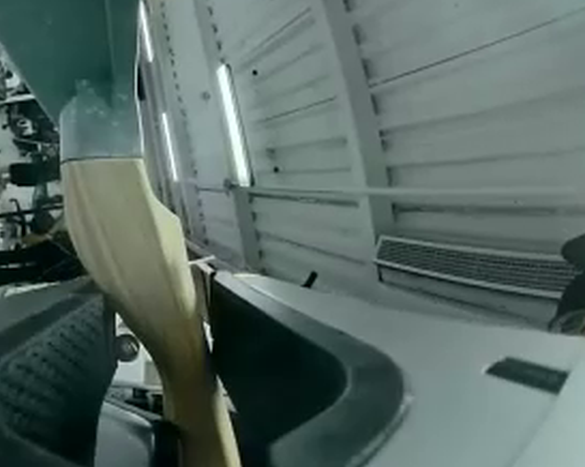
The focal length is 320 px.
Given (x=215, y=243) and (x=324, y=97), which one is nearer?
(x=324, y=97)

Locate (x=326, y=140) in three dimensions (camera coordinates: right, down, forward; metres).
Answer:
(0.299, -0.726, 2.661)

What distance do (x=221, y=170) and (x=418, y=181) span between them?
2740 mm

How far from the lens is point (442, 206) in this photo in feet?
6.79

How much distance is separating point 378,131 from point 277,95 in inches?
47.90

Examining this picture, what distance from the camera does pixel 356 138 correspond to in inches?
83.66

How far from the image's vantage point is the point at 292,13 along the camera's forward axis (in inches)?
93.56

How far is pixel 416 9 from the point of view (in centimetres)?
163.8

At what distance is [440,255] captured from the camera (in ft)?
6.14

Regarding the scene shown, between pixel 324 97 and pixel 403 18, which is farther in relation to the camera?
pixel 324 97

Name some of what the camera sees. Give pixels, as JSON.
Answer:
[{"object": "handle", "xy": [191, 367]}]

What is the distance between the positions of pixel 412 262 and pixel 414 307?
0.26 meters

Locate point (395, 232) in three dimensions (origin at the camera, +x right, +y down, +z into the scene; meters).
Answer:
(0.699, 0.010, 2.406)

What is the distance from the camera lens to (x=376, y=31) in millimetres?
1898

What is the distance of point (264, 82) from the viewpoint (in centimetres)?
306.9

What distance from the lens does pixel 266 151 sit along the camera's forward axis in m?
3.46

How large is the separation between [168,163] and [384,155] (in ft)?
10.41

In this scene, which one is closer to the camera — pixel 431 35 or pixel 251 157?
pixel 431 35
